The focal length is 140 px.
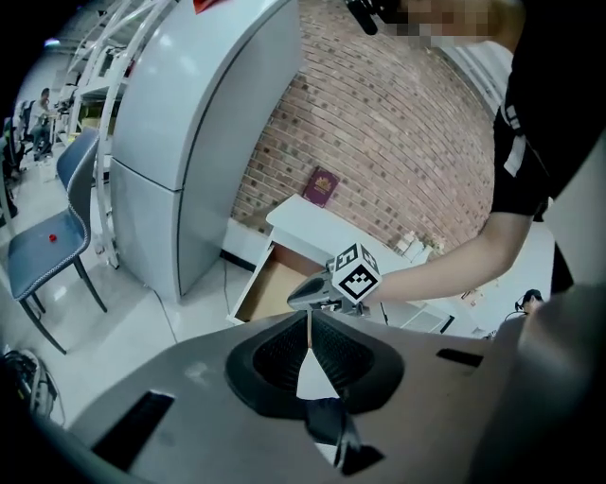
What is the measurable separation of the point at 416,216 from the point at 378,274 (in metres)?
1.042

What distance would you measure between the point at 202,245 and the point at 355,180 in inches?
39.54

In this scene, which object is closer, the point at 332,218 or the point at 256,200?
the point at 332,218

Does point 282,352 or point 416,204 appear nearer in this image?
point 282,352

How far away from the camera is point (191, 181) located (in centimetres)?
40.5

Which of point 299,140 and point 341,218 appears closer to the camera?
point 299,140

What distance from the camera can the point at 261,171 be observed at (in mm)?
856

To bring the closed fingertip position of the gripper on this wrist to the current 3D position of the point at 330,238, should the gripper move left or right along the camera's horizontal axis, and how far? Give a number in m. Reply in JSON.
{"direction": "right", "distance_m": 0.087}

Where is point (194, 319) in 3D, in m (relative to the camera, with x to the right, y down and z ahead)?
(-0.616, 0.440, 0.623)

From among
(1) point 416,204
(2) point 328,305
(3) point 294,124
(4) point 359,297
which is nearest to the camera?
(4) point 359,297

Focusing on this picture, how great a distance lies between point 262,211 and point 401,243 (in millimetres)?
1035

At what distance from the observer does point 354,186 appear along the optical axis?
0.876m

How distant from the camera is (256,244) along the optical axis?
1.061 metres

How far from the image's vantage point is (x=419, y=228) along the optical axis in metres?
0.971

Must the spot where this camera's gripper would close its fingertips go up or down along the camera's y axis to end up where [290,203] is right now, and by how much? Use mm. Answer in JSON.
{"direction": "up", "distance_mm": 221}

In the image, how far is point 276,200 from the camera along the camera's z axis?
93.9cm

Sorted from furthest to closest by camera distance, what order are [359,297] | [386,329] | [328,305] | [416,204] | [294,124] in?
1. [416,204]
2. [294,124]
3. [328,305]
4. [359,297]
5. [386,329]

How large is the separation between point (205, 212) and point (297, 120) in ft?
2.421

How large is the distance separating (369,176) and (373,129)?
0.300m

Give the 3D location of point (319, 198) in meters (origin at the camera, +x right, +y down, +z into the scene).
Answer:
(0.090, -0.271, 0.873)

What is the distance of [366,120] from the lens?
0.686m

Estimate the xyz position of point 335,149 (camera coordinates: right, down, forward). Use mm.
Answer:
(186, -562, 783)

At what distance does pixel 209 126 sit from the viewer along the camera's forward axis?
1.097 ft

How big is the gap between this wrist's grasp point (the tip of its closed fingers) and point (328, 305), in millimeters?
190

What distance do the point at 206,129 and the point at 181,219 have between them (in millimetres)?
334

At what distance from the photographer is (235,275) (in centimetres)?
101.7

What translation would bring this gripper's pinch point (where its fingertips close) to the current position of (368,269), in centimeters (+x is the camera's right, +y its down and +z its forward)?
(9.6, -0.7, 11.1)
